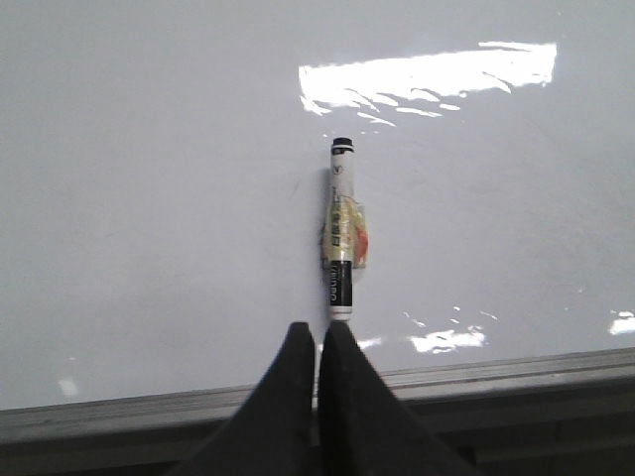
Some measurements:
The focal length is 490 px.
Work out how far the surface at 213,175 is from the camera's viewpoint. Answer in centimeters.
33.4 centimeters
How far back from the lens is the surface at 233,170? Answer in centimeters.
33.6 centimeters
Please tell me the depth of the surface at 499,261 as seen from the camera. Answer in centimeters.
33.5 centimeters
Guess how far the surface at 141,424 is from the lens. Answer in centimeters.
29.6 centimeters
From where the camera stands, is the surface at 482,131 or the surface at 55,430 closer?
the surface at 55,430
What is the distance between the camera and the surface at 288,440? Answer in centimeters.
6.8 centimeters
